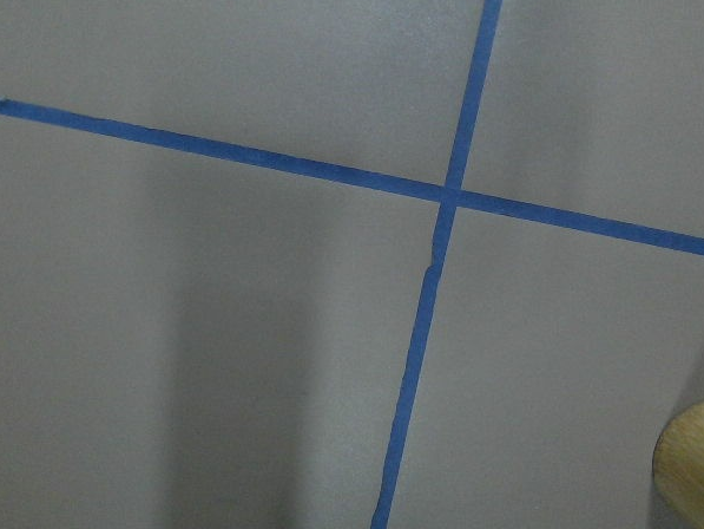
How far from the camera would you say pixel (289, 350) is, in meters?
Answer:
From where the picture was taken, pixel (289, 350) is about 0.341 m away.
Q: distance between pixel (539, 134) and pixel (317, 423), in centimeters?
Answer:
The 3D distance between pixel (539, 134) and pixel (317, 423) comes to 22.3 cm.
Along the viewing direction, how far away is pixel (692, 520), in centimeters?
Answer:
In this image, the depth of pixel (692, 520) is roughly 29.4 cm.
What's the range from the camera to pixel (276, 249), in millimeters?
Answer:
In camera coordinates, pixel (276, 249) has a depth of 337 mm.
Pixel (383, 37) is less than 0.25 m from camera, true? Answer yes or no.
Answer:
No.
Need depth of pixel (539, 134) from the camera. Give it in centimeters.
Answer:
The distance between the lens and pixel (539, 134) is 32.4 cm.
